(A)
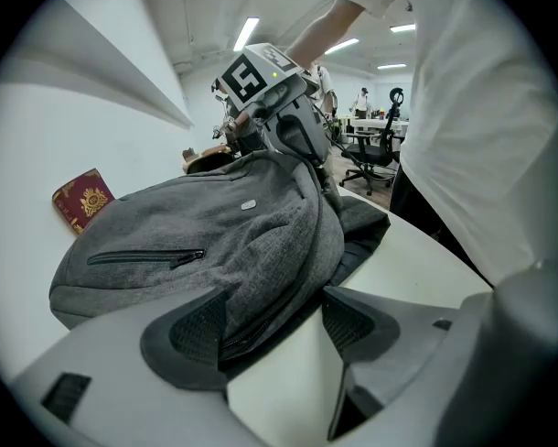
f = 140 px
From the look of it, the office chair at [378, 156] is 116.7 centimetres from the camera.
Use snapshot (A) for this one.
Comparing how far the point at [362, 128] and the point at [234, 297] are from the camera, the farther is the point at [362, 128].
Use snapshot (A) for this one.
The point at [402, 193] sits 24.3 centimetres from the camera.
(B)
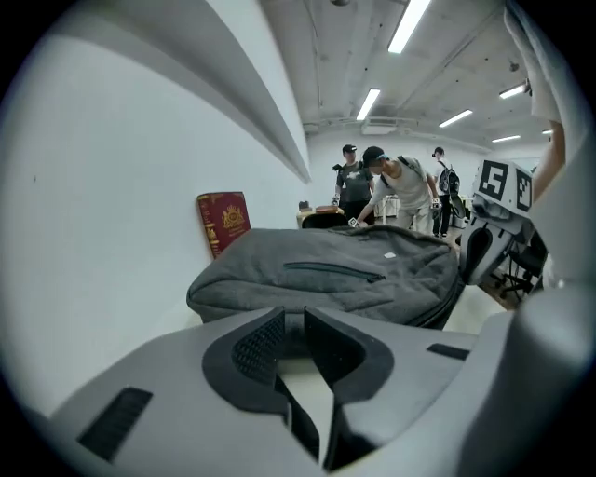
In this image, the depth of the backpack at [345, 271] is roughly 19.5 centimetres.
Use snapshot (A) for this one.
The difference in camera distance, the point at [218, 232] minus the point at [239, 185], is -4.8 centimetres.
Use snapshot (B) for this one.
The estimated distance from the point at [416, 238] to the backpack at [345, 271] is 21.7 centimetres.
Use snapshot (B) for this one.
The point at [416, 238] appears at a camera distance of 26.2 centimetres.
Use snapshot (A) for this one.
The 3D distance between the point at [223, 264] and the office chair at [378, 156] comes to 167.3 centimetres.
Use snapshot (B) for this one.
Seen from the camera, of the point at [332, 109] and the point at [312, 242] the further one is the point at [332, 109].
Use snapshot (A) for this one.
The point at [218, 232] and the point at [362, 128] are 260.6 centimetres apart.
